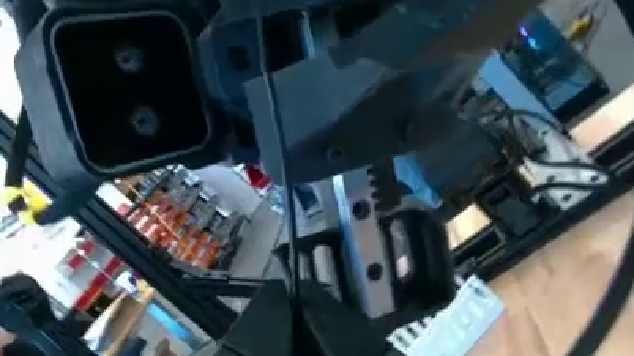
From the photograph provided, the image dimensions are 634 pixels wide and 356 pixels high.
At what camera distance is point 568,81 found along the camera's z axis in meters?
2.50

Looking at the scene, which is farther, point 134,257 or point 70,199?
point 134,257

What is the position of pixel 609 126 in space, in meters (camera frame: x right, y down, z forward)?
(0.321, -0.055, 0.615)

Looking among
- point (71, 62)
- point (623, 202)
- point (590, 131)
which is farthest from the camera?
point (590, 131)

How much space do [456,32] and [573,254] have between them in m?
0.48

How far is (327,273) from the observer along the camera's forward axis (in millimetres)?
166

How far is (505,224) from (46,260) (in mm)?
3810

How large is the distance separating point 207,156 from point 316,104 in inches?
1.85

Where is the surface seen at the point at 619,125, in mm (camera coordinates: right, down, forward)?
(324, -55, 603)

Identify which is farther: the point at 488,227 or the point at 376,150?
the point at 488,227

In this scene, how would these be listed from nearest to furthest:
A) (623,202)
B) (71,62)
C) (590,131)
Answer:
(71,62) → (623,202) → (590,131)

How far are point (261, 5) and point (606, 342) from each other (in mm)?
400

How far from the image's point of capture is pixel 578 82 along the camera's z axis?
2.47m

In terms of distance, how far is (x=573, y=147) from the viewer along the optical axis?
0.57m

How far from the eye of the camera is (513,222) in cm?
55.2

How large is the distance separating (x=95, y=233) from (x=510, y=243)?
1.571 feet

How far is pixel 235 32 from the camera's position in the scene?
14.4 centimetres

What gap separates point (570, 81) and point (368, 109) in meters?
2.64

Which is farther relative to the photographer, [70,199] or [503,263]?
[503,263]

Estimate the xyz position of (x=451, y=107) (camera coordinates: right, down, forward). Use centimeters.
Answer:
(3.8, -2.0, 15.6)

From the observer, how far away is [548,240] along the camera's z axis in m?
0.55

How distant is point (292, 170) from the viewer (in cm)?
13.7

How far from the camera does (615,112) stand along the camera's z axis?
63.2cm
